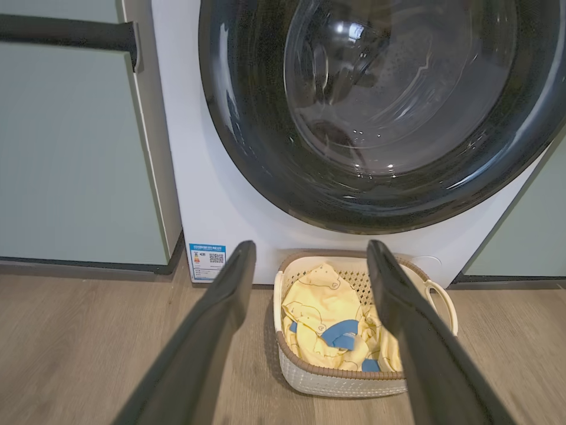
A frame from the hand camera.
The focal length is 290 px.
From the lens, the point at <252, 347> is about 56.5 cm away.
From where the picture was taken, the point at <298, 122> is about 40.7 cm away.
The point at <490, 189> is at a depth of 41.1 cm.
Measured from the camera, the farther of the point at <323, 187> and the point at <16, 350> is the point at <16, 350>.
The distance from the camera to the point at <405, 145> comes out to 42.7 cm.
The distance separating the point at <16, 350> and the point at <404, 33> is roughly 83.3 cm.
